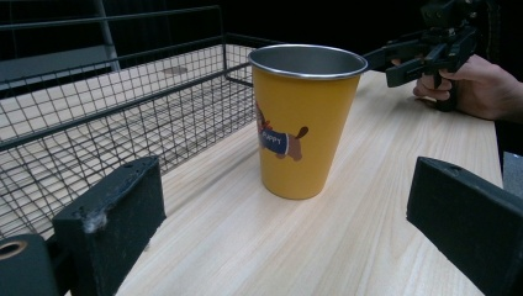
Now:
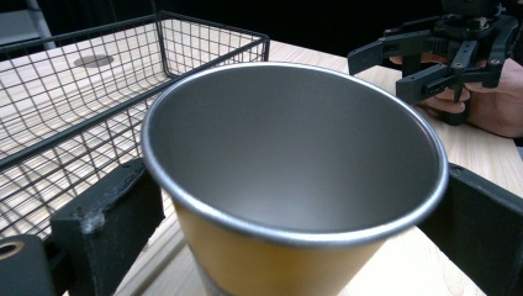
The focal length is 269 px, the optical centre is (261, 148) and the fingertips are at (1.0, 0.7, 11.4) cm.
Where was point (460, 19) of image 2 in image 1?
[438, 30]
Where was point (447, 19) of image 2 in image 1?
[429, 31]
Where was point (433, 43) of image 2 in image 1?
[421, 48]
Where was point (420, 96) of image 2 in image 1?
[402, 79]
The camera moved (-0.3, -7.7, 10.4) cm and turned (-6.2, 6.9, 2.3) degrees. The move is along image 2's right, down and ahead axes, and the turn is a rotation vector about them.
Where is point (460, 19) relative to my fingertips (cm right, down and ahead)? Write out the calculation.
In image 1: (438, 30)
Lens distortion: small
Corrected for the turn = (438, 30) rotated by (6.2, -6.9, -2.3) degrees = (398, -3)
Shift in x = 398 - 460 = -62 px
Pixels from centre = 398 - 261 = 137 px
Depth = (focal length * move right - pixels from centre * move ahead) / shift = (269 * (-0.3) - 137 * 10.4) / (-62) = (-80.7 - 1424.8) / (-62) = -1505.5 / (-62) = 24.3 cm
Right of the camera: about 18.2 cm
Down from the camera: about -11.8 cm
Offset = (right, down, depth) - fingertips = (18.2, -11.8, 24.3) - (1.0, 0.7, 11.4) = (17.2, -12.5, 12.9) cm
Between the fingers? no
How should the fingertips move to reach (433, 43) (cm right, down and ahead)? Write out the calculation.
In image 1: (421, 48)
Lens distortion: small
Corrected for the turn = (421, 48) rotated by (6.2, -6.9, -2.3) degrees = (382, 15)
Shift in x = 382 - 433 = -51 px
Pixels from centre = 382 - 261 = 121 px
Depth = (focal length * move right - pixels from centre * move ahead) / shift = (269 * (-0.3) - 121 * 10.4) / (-51) = (-80.7 - 1258.4) / (-51) = -1339.1 / (-51) = 26.3 cm
Right of the camera: about 17.0 cm
Down from the camera: about -10.3 cm
Offset = (right, down, depth) - fingertips = (17.0, -10.3, 26.3) - (1.0, 0.7, 11.4) = (16.0, -11.0, 14.9) cm
Between the fingers? no
